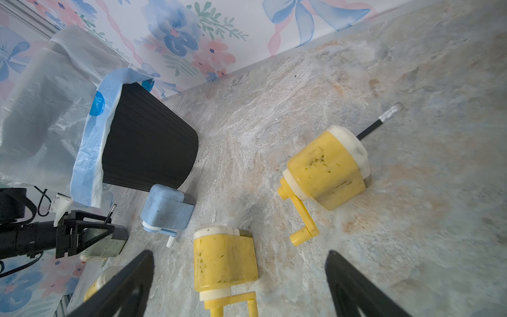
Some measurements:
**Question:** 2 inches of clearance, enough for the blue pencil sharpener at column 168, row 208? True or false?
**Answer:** False.

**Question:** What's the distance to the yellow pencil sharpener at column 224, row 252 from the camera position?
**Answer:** About 8.0 inches.

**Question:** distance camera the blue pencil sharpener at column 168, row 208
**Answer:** About 12.5 inches.

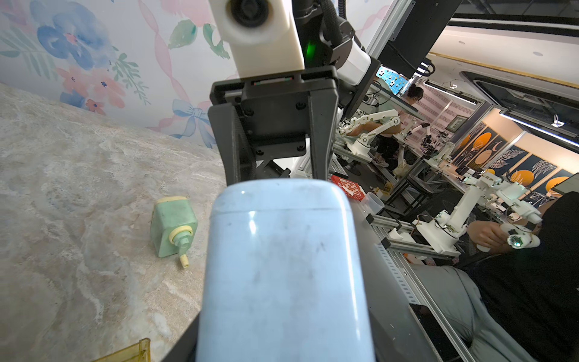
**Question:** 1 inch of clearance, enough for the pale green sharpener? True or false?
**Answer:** False.

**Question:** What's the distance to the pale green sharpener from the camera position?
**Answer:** About 12.5 inches.

